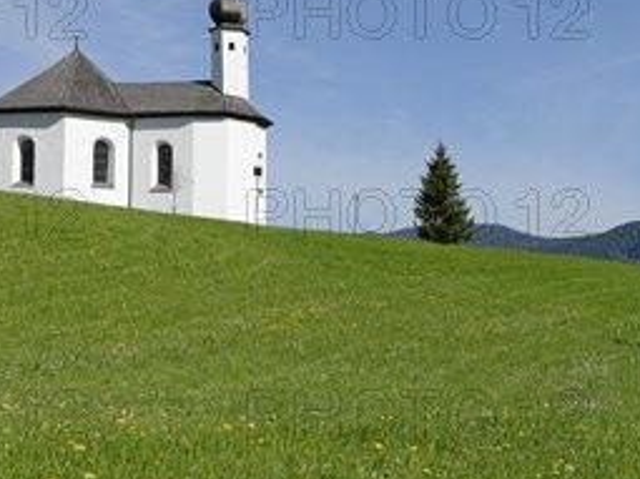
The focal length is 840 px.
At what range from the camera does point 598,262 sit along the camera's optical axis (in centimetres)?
6274

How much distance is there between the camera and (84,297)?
119ft

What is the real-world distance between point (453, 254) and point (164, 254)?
847 inches

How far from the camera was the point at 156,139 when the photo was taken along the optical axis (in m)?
80.7

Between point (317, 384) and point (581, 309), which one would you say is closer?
point (317, 384)

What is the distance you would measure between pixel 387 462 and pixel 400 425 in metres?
2.97

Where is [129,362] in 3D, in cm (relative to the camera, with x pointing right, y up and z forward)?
(-548, -369, 2641)

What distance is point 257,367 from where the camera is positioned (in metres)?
26.1

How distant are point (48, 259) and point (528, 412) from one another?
31.4m

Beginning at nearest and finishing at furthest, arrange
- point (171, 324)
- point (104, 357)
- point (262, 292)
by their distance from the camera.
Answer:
point (104, 357) < point (171, 324) < point (262, 292)

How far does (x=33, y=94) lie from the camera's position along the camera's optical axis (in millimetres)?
79208

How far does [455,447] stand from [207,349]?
18.3 m

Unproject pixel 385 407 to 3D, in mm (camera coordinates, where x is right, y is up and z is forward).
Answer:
(1290, -3316, 16478)

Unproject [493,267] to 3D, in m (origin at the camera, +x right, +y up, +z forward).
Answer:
(11.64, -1.86, 55.68)

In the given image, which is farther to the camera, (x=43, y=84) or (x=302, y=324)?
(x=43, y=84)

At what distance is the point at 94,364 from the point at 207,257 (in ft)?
73.0

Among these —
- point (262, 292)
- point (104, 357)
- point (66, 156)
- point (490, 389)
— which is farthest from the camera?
point (66, 156)

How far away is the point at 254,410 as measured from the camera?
15.9 m

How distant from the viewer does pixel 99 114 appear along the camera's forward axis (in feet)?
259

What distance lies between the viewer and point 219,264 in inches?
1824

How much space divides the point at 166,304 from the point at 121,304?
1679 millimetres

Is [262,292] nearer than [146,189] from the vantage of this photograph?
Yes

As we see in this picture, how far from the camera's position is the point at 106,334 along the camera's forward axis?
99.3 ft
